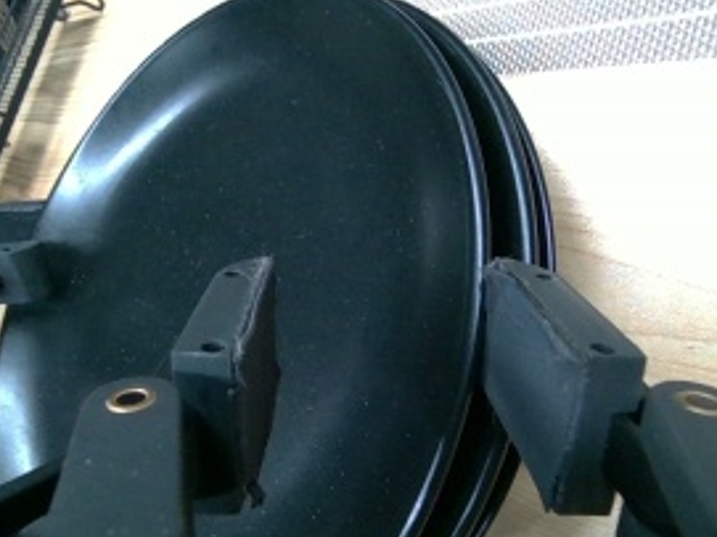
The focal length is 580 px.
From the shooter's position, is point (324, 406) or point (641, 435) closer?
point (641, 435)

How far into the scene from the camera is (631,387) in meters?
0.071

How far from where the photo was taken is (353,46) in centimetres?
16.9

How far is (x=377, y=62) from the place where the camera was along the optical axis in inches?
6.32

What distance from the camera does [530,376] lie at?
0.272 feet

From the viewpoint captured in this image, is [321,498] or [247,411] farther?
[321,498]

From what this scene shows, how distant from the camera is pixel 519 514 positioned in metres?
0.136

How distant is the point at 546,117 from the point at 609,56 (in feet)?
0.070

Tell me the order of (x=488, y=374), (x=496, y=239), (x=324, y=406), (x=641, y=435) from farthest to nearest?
(x=324, y=406) → (x=496, y=239) → (x=488, y=374) → (x=641, y=435)

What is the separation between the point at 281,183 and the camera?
19.0cm

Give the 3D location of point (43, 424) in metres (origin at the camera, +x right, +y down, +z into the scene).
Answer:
(-0.124, 0.061, 0.218)

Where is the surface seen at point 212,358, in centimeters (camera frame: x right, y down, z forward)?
(-1.8, 1.1, 7.1)

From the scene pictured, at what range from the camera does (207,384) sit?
0.072 metres

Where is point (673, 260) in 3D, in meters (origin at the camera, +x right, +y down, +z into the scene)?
(0.071, -0.002, 0.132)

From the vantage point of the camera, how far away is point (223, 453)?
0.074 meters

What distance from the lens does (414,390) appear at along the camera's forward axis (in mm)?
119

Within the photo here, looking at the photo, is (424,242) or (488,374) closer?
(488,374)

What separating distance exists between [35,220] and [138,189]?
51 mm

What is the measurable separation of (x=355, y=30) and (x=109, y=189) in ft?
0.430

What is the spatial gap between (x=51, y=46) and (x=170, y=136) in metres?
0.295

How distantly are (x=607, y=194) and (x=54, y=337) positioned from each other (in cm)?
21.1

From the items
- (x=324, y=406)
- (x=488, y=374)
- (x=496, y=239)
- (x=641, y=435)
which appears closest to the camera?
(x=641, y=435)

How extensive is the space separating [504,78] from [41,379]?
20.6cm
